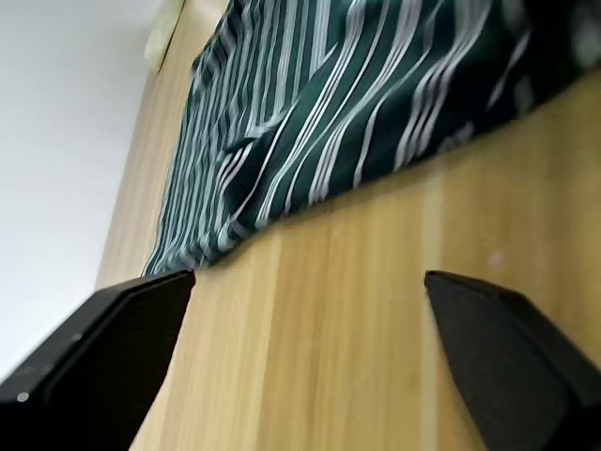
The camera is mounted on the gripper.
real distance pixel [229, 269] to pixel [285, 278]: 7.2 cm.
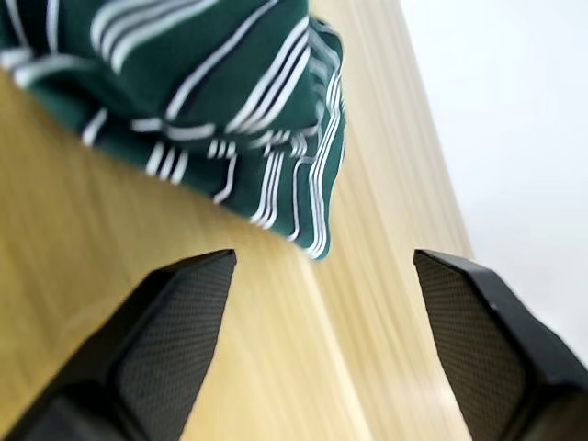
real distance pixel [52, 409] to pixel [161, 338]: 2.0 cm.
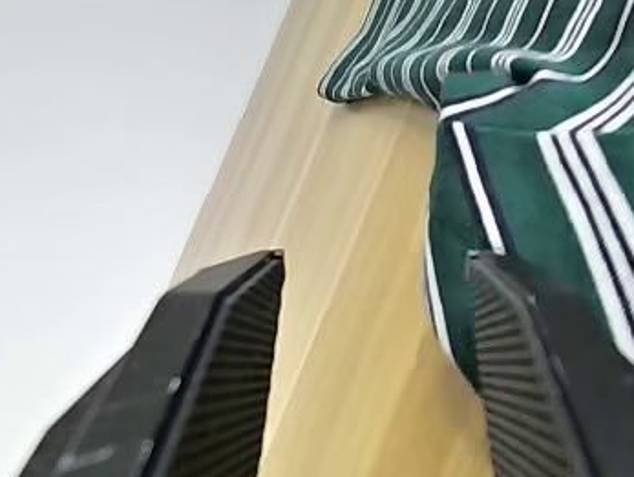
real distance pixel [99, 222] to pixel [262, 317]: 55.6 cm.
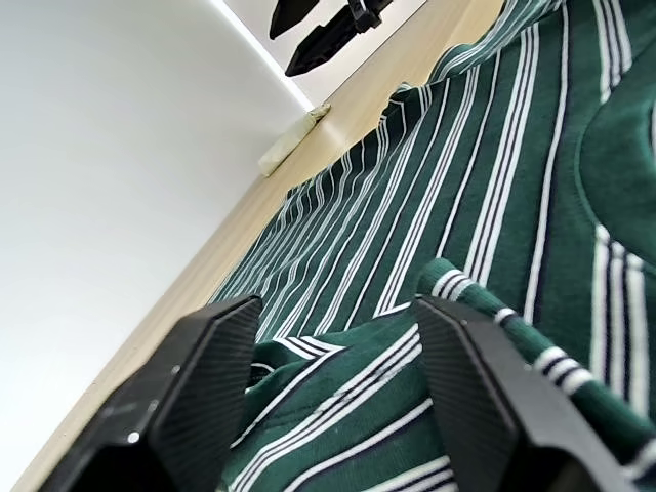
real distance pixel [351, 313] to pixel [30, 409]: 67.4 cm.
